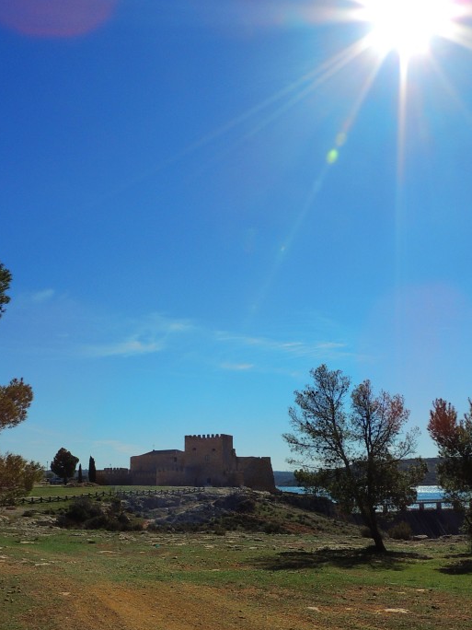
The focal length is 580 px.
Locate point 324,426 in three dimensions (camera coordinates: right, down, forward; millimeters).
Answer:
(4181, 5333, 27162)

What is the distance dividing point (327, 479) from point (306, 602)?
1450cm

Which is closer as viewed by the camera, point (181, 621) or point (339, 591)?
point (181, 621)

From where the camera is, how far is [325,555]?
22.9 metres

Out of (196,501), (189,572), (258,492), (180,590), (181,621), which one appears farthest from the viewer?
(258,492)

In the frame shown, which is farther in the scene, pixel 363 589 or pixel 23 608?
pixel 363 589

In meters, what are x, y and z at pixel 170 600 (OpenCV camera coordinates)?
(-1.45, 6.36, 12.50)

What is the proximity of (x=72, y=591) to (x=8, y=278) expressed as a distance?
7524 mm

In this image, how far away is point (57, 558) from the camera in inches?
800

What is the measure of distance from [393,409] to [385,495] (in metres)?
3.94

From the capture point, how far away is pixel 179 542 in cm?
2807

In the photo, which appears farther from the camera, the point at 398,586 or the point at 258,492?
the point at 258,492

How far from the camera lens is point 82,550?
919 inches

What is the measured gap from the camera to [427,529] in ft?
186

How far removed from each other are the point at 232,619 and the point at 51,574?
7870 mm

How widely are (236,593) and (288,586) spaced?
5.89 ft

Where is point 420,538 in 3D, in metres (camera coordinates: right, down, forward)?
(14.01, 16.94, 42.98)

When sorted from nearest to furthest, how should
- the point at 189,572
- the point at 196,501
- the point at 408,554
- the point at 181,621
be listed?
1. the point at 181,621
2. the point at 189,572
3. the point at 408,554
4. the point at 196,501

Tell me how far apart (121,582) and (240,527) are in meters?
26.6

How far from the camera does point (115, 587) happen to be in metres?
14.1

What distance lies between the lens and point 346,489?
26.2 m

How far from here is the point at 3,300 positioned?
521 inches

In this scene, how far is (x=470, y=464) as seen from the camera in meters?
26.5
